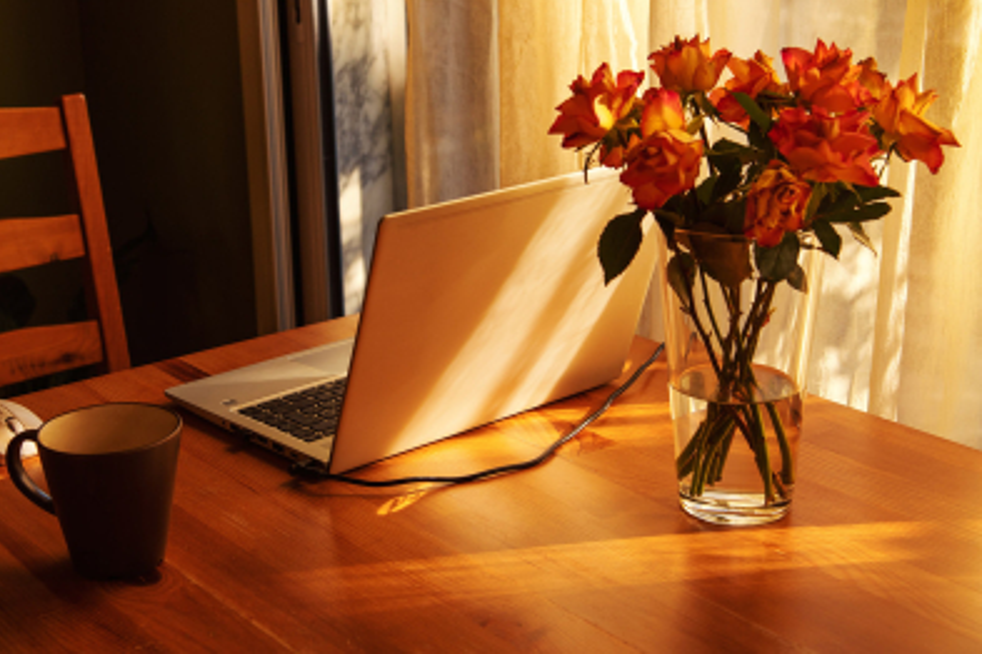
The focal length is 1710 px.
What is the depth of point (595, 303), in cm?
136.1
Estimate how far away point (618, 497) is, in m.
1.230
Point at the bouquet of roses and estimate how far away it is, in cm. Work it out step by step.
Location: (745, 193)
Opposite edges: (690, 483), (790, 48)
Span in the image = √((790 - 690)² + (483 - 48)²) = 446 px
Actual span ≈ 29.7 cm
Depth = focal length · actual span / span in the image = 1710 · 29.7 / 446 = 113.9 cm
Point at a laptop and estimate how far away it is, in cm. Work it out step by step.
Location: (451, 330)
Opposite edges: (236, 430), (650, 225)
Span in the image = √((650 - 236)² + (430 - 225)²) = 462 px
Actual span ≈ 34.5 cm
Depth = focal length · actual span / span in the image = 1710 · 34.5 / 462 = 127.7 cm
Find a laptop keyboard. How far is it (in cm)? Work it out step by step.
Location: (303, 410)
Opposite edges: (241, 413), (343, 403)
Span in the image = √((343 - 241)² + (413 - 403)²) = 102 px
Actual span ≈ 8.2 cm
Depth = focal length · actual span / span in the image = 1710 · 8.2 / 102 = 137.5 cm
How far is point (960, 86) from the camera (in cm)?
139.5
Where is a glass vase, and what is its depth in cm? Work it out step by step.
Location: (735, 375)
Opposite edges: (730, 235), (740, 522)
Span in the image = √((740 - 730)² + (522 - 235)²) = 287 px
Actual span ≈ 19.9 cm
Depth = focal length · actual span / span in the image = 1710 · 19.9 / 287 = 118.6 cm
